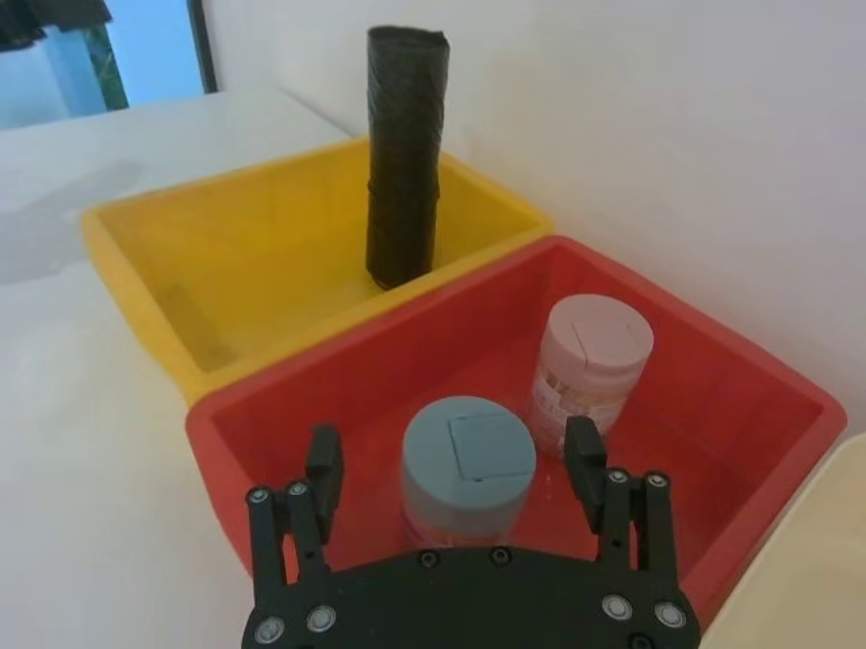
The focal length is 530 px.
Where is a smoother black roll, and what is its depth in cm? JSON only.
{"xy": [407, 60], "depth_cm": 26.5}
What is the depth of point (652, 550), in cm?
13.0
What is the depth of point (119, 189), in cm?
45.3
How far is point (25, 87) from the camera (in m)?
1.749
